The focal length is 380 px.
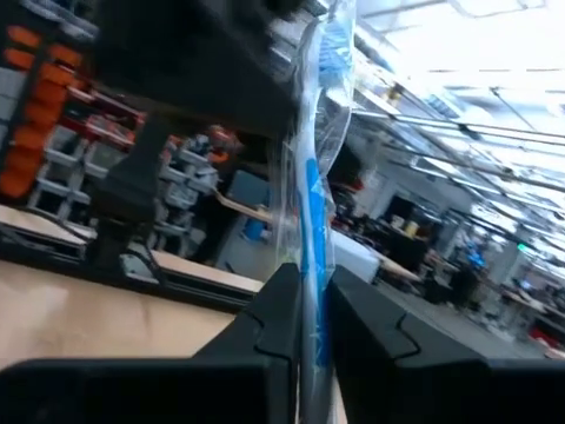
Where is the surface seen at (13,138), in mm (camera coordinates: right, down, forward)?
(-1493, -408, 2050)

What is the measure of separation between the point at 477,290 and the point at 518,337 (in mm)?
731

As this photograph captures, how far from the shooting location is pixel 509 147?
15.520 feet

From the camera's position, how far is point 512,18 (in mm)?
3233

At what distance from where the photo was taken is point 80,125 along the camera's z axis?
76.74 inches

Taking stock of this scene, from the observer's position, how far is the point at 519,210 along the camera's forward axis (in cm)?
499.9

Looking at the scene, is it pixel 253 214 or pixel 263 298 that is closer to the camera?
pixel 263 298

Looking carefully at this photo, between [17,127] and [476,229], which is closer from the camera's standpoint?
[17,127]

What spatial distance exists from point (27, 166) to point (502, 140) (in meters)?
4.909

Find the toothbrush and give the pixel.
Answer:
[314,165]

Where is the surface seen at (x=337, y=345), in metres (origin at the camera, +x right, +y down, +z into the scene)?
(0.012, 0.031, 0.087)

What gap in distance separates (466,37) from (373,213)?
247.2 centimetres

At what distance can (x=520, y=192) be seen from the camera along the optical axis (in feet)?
16.327

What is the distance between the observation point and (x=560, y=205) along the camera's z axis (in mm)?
4740

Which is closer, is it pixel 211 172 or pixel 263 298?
pixel 263 298

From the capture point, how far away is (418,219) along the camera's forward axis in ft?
17.484

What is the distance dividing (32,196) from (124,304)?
6.147 feet

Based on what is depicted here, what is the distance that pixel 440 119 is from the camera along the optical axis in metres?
5.029
